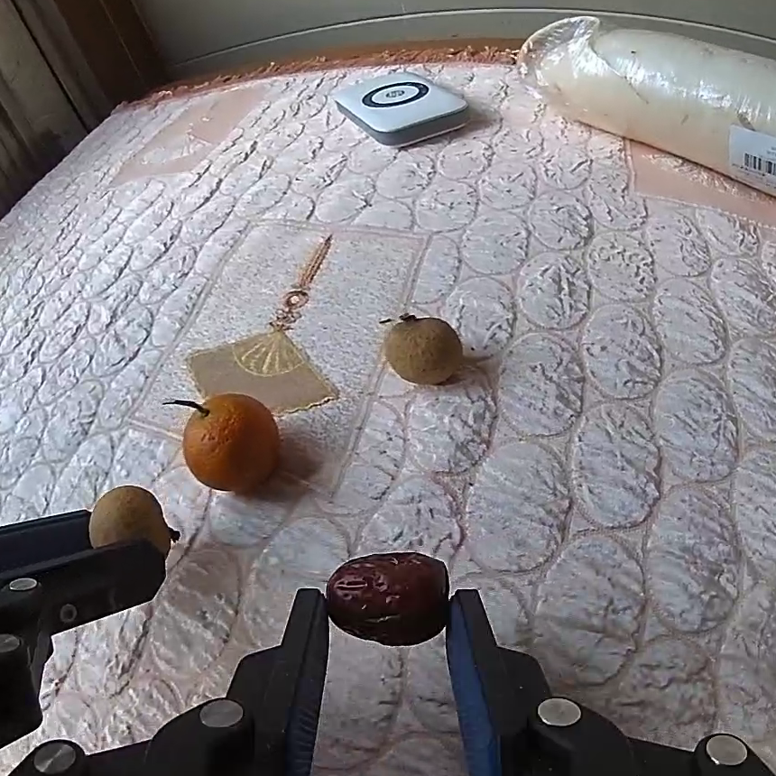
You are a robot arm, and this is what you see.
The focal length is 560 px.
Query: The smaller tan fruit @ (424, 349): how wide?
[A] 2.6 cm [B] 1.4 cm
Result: [A] 2.6 cm
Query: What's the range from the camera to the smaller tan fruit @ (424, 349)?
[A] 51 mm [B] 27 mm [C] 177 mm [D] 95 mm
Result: [C] 177 mm
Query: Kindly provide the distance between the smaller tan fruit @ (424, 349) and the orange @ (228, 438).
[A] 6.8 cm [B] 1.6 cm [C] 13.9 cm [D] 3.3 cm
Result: [A] 6.8 cm
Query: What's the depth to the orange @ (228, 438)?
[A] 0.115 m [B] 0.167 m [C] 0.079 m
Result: [B] 0.167 m
